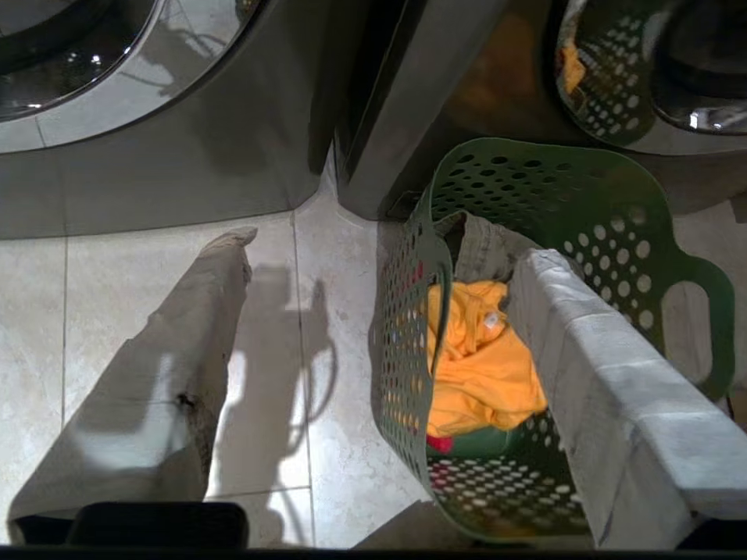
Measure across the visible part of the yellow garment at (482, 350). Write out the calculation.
True size ≈ 18.3 cm
Endpoints: (479, 282), (487, 425)
Size in the image = √((487 - 479)² + (425 - 282)²) = 143 px
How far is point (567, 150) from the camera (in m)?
0.534
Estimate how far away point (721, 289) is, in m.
0.467
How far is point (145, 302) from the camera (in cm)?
73.2
